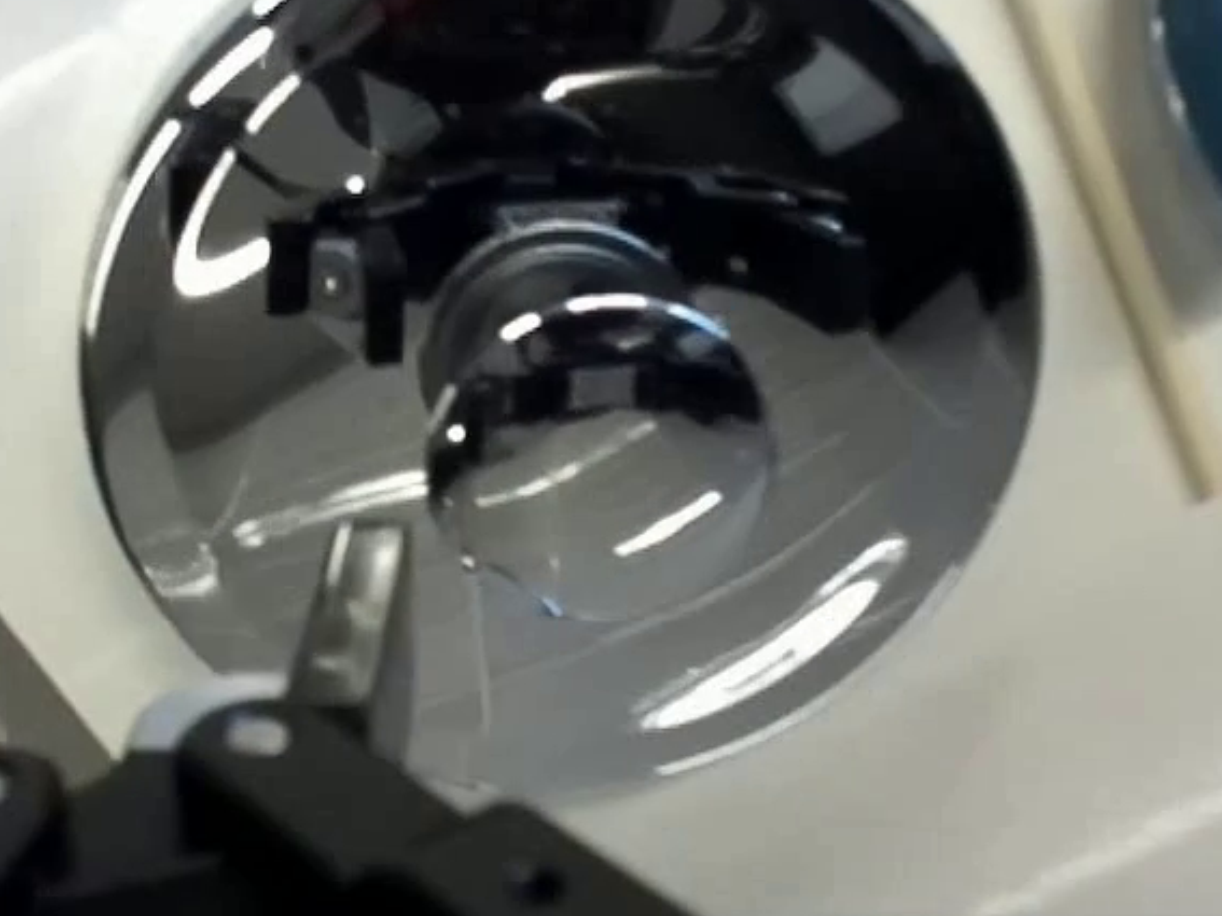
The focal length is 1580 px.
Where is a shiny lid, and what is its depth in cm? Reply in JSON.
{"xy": [891, 453], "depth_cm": 22.6}
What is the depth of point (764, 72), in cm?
19.7
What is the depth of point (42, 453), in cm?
21.8
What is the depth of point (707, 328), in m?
0.195
